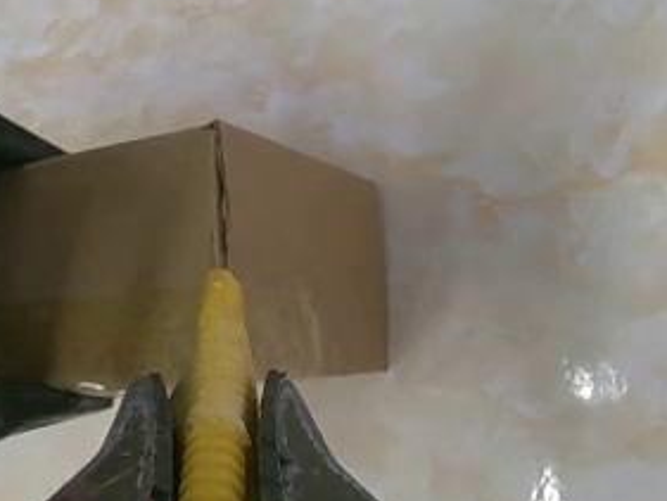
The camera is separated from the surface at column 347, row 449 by 29.7 cm.
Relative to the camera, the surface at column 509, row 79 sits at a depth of 29.5 cm.
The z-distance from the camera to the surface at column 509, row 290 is 28.5 cm.
